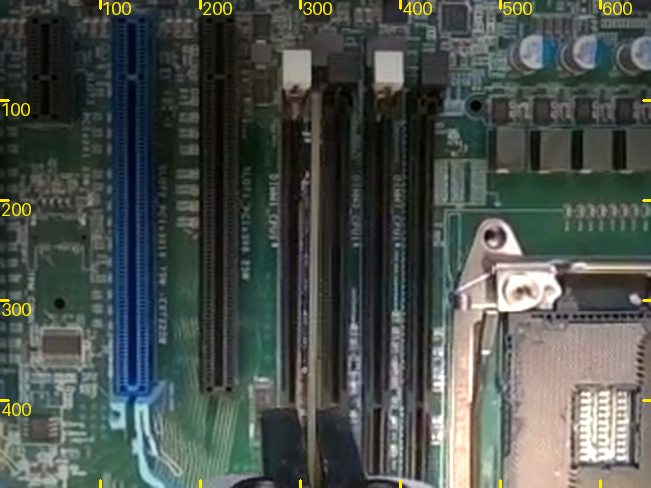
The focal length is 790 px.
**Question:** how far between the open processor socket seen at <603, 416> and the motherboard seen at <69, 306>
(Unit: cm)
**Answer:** about 13.6 centimeters

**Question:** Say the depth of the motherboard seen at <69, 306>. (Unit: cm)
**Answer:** about 19.3 centimeters

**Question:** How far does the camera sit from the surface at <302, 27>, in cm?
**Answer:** about 19.2 centimeters

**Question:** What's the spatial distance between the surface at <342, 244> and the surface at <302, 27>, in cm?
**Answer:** about 5.4 centimeters

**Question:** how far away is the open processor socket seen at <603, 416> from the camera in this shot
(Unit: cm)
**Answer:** about 20.7 centimeters

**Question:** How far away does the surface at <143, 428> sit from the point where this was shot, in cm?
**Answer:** about 18.4 centimeters

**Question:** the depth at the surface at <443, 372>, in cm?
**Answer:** about 20.2 centimeters

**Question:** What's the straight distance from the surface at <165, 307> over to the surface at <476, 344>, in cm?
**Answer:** about 7.8 centimeters

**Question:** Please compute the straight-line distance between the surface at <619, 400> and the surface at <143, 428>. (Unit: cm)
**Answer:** about 11.7 centimeters

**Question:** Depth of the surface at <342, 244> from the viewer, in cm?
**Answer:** about 19.6 centimeters

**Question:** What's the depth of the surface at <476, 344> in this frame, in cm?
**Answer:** about 20.2 centimeters

